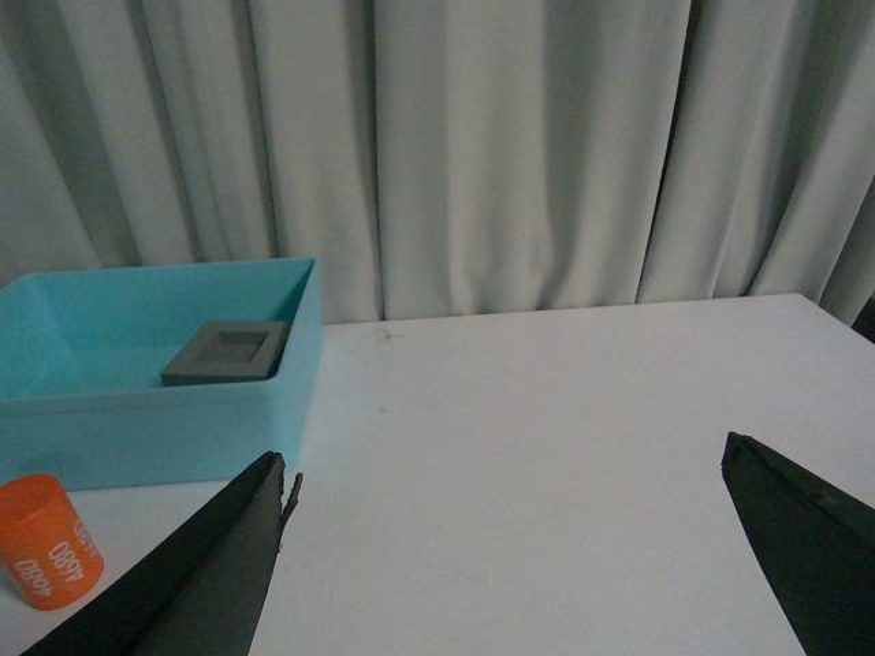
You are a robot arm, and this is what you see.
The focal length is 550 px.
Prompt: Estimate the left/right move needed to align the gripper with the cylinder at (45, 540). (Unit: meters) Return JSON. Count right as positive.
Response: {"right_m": -0.256}

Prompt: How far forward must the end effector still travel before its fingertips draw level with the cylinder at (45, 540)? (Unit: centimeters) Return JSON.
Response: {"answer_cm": 15.2}

